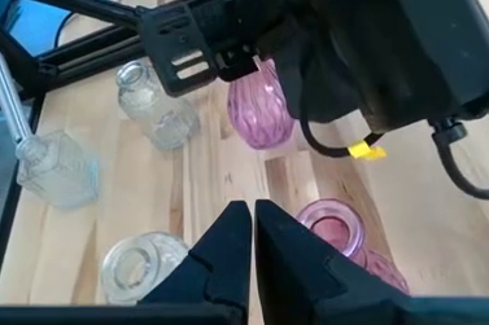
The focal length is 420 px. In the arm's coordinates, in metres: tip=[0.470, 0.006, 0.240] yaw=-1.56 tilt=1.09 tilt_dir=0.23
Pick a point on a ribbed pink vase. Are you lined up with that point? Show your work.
Ribbed pink vase: pixel (262, 121)
Going straight down, the gripper lands: below the picture
Error right in the picture: about -0.031 m
Error up in the picture: about 0.174 m
Picture right, in the arm's axes = (cos(yaw), sin(yaw)) = (cos(-1.56), sin(-1.56)) = (0.011, -1.000)
Picture up, in the arm's axes = (-sin(yaw), cos(yaw)) = (1.000, 0.011)
Move = error right * picture right + error up * picture up = -0.031 * (0.011, -1.000) + 0.174 * (1.000, 0.011) = (0.174, 0.033) m
Target = tip + move = (0.470, 0.006) + (0.174, 0.033) = (0.644, 0.039) m
Distance to move = sqrt(0.174^2 + 0.033^2) = 0.177 m
Lined up (within 0.02 m)? 0.177 >= 0.02, so no
